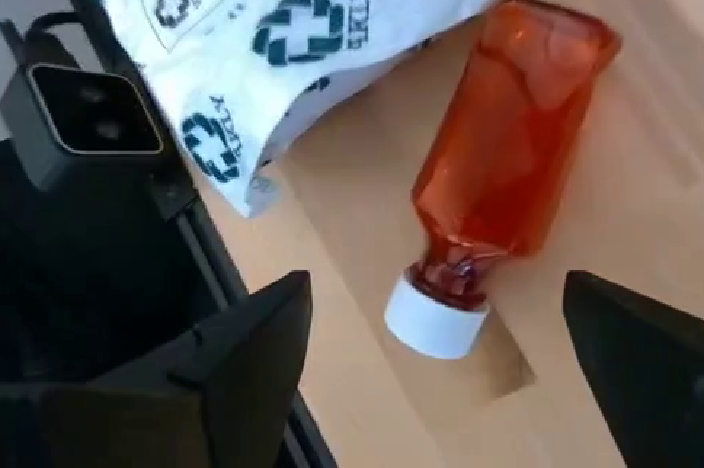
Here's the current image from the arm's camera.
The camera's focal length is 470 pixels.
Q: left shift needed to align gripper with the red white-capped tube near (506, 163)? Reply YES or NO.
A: NO
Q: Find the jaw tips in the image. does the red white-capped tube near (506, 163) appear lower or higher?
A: higher
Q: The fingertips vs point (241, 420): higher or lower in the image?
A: higher
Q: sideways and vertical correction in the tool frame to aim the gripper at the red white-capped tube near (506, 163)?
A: right by 0.020 m and up by 0.023 m
